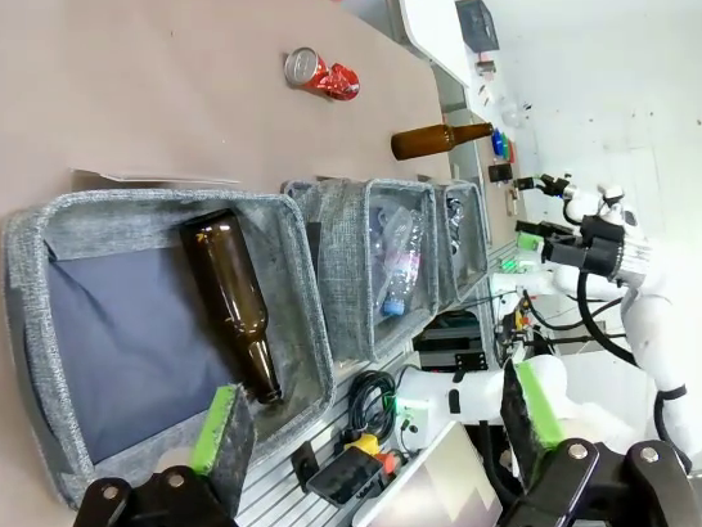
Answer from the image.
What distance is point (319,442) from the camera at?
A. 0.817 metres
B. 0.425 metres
A.
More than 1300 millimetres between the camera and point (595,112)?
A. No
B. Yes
B.
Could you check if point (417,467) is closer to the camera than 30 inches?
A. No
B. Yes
A.
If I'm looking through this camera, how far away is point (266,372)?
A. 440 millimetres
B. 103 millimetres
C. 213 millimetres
A.
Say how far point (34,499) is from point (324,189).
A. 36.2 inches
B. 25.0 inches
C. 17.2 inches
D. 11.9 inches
C.
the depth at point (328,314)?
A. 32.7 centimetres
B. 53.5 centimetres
B.
